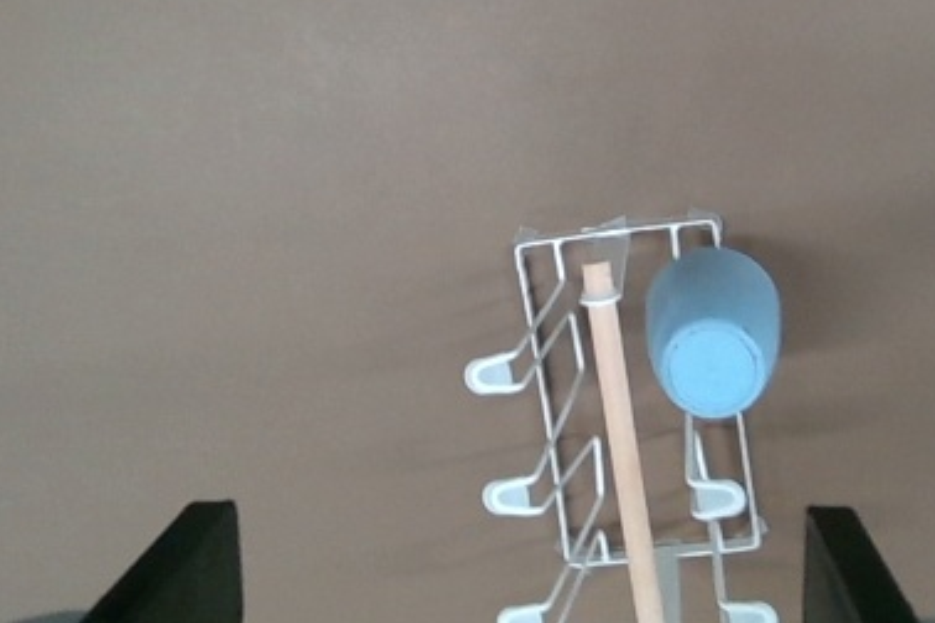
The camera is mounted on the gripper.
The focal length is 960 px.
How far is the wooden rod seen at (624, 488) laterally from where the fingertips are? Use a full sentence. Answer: The lateral move that lines the hand up with the wooden rod seen at (624, 488) is 3.1 centimetres right.
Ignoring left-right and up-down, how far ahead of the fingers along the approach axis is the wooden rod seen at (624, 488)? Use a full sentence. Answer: Along where the gripper points, the separation between its tips and the wooden rod seen at (624, 488) is 30.3 centimetres.
